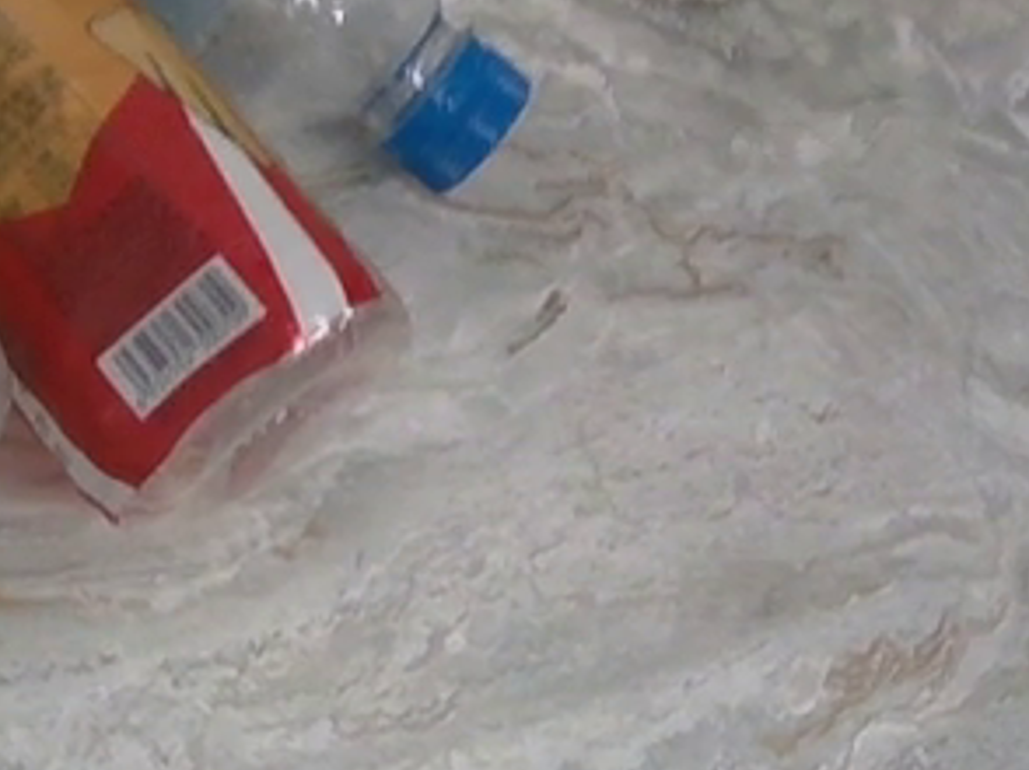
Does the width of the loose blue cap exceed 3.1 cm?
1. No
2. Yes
1. No
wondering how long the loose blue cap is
3.1 cm.
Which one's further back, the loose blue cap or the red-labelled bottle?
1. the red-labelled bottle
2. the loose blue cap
2. the loose blue cap
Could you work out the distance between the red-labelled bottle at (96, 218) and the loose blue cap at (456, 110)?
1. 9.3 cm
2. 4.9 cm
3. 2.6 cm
1. 9.3 cm
